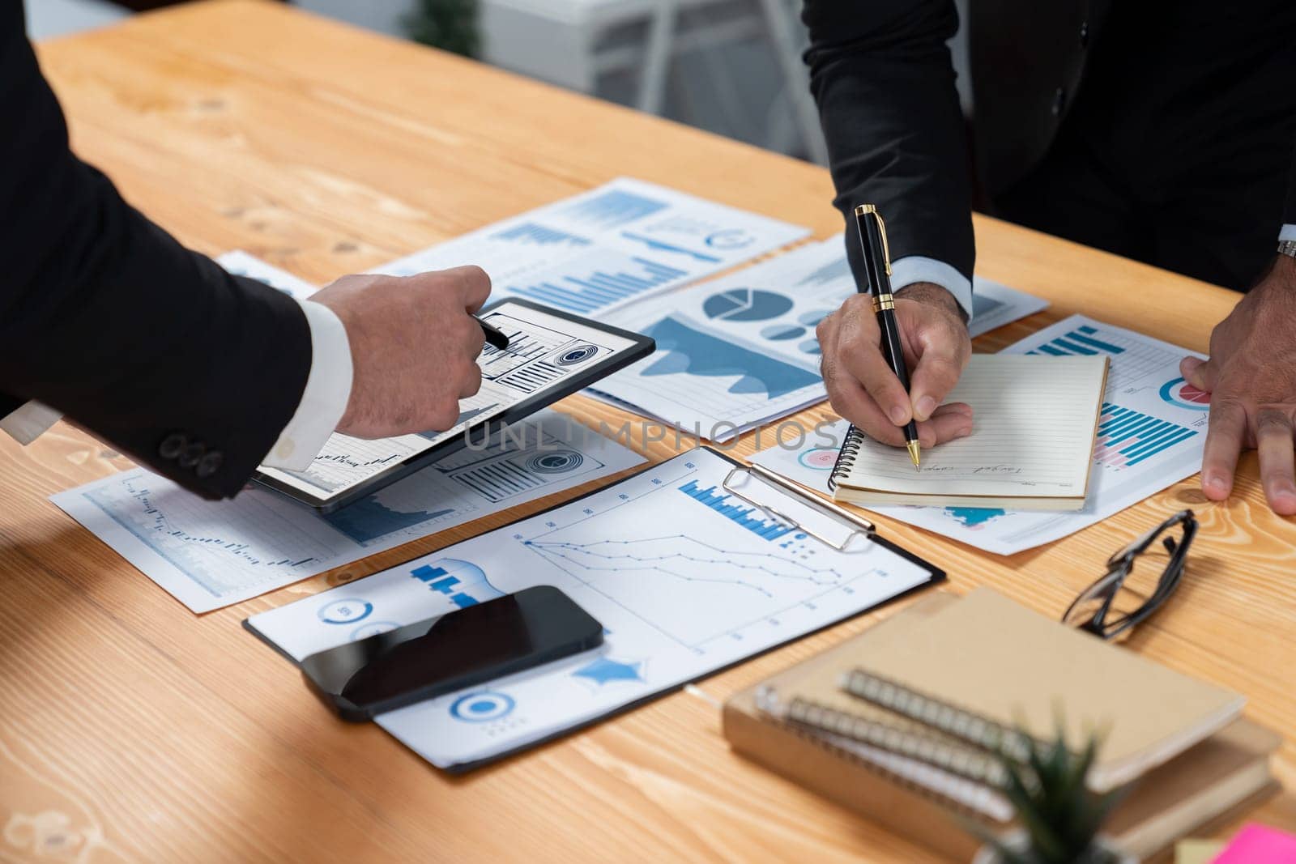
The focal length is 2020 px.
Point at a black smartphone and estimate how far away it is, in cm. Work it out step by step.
Position in the image: (450, 653)
Edge pixels: (313, 689), (593, 617)
Span in pixels = √((593 − 313)² + (689 − 617)²) = 289 px
Physical span ≈ 14.0 cm
Depth = focal length × physical span ÷ span in pixels = 2020 × 14.0 ÷ 289 = 97.9 cm
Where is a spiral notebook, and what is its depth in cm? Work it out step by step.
Position in the image: (999, 442)
Edge pixels: (833, 496), (1101, 403)
Span in pixels = √((1101 − 833)² + (496 − 403)²) = 284 px
Physical span ≈ 15.7 cm
Depth = focal length × physical span ÷ span in pixels = 2020 × 15.7 ÷ 284 = 111.7 cm
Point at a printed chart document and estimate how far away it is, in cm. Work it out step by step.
Position in the image: (626, 579)
Edge pixels: (284, 652), (927, 569)
Span in pixels = √((927 − 284)² + (652 − 569)²) = 648 px
Physical span ≈ 33.0 cm
Depth = focal length × physical span ÷ span in pixels = 2020 × 33.0 ÷ 648 = 102.9 cm
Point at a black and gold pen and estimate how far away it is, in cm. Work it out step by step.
Position in the image: (884, 304)
Edge pixels: (866, 203), (915, 468)
Span in pixels = √((915 − 866)² + (468 − 203)²) = 269 px
Physical span ≈ 15.4 cm
Depth = focal length × physical span ÷ span in pixels = 2020 × 15.4 ÷ 269 = 115.6 cm
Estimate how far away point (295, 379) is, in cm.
103.3
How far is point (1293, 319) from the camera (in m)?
1.163
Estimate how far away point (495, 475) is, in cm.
115.6
